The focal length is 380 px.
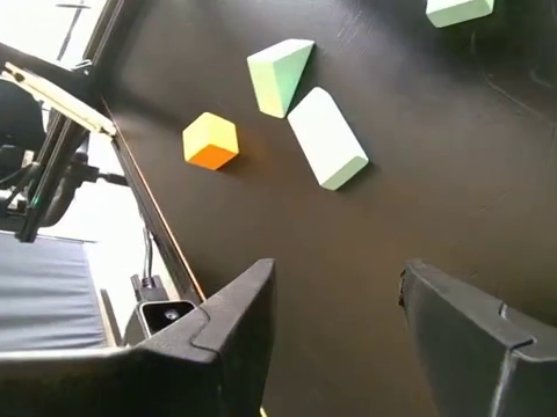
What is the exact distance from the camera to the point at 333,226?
234 millimetres

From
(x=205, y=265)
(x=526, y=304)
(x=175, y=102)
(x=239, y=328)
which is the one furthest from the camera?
(x=175, y=102)

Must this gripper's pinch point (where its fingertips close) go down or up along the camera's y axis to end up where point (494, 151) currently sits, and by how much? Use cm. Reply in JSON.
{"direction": "up", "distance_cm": 4.7}

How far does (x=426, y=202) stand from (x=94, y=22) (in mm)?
575

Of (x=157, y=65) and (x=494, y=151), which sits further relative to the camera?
(x=157, y=65)

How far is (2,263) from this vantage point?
2.134m

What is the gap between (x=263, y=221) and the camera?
0.280 meters

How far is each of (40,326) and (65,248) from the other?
2.057 ft

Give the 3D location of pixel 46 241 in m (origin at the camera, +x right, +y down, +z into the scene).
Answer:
(-1.433, 0.206, 2.442)

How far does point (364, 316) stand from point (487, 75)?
14.3 cm

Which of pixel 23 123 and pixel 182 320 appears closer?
pixel 182 320

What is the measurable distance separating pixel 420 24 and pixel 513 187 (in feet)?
0.366

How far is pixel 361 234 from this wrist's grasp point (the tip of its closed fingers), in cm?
11.5

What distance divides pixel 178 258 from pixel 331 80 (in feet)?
0.680

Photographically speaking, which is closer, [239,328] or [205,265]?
[239,328]

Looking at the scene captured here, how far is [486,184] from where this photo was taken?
0.174m

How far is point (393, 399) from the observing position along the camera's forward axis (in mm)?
189

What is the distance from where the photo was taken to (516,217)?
0.532ft

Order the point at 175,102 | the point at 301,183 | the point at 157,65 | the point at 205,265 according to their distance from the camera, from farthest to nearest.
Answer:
the point at 157,65 > the point at 175,102 > the point at 205,265 > the point at 301,183

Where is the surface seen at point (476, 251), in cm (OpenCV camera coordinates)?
(9.4, 2.1, 17.2)

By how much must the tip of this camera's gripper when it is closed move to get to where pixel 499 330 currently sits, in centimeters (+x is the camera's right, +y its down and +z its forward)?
(1.9, 0.2, -4.7)

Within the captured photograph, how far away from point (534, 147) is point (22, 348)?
2.259 m

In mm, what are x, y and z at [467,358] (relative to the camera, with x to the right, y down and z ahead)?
(36, 29, 69)

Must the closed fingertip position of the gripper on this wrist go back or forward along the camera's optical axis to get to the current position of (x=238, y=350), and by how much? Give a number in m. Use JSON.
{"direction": "back", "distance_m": 0.040}

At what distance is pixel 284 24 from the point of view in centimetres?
30.0

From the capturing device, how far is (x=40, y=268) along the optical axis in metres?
2.253

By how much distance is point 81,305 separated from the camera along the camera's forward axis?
224.0 centimetres
